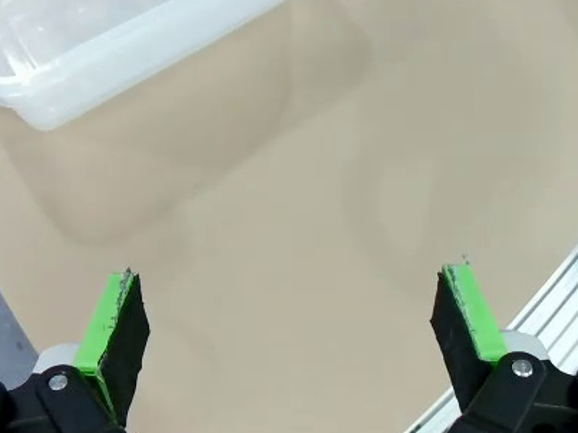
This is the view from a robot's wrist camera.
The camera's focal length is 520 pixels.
1. Tell me the distance from the viewpoint to the spot at pixel (x=562, y=15). Round it.
58 centimeters
2. Tell me the distance from the viewpoint to the spot at pixel (x=53, y=432). Round it.
10 centimeters
3. Tell me the distance from the viewpoint to the spot at pixel (x=25, y=13). Round it.
40 centimeters
